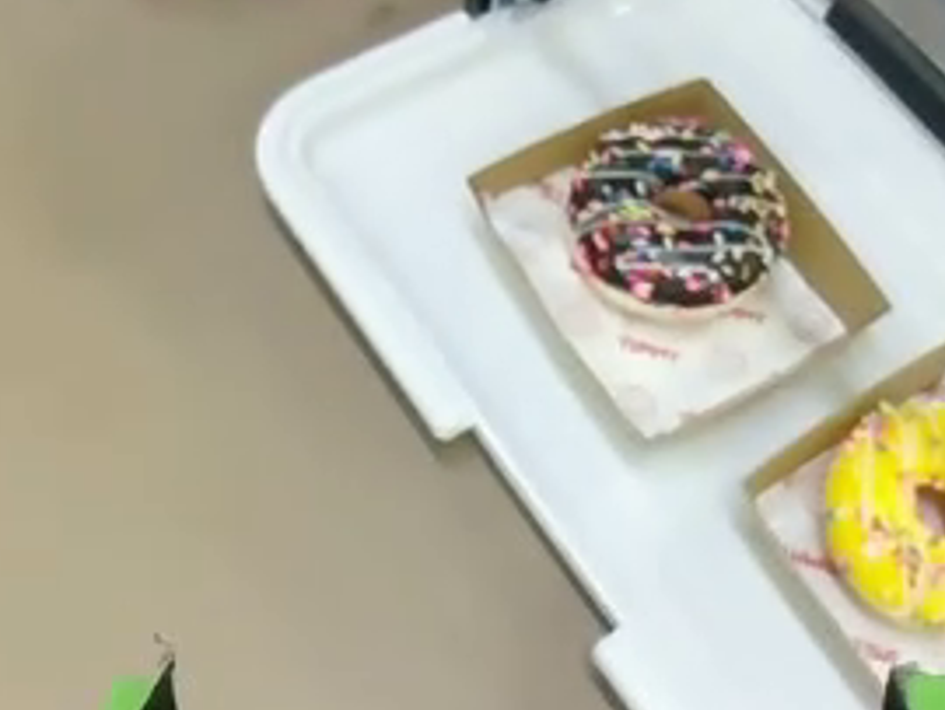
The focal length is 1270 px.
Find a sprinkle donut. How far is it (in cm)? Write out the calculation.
Pixel: (680, 218)
Endpoints: (571, 234), (786, 203)
Size in the image = sqrt((786 - 571)^2 + (234 - 203)^2) = 217 px
Actual size ≈ 9.2 cm
Distance = focal length * actual size / size in the image = 1270 * 9.2 / 217 = 53.8 cm
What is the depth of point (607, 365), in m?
0.525
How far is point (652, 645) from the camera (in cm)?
45.6
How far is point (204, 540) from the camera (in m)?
0.486
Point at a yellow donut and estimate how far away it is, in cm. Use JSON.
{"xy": [936, 526], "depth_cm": 48.1}
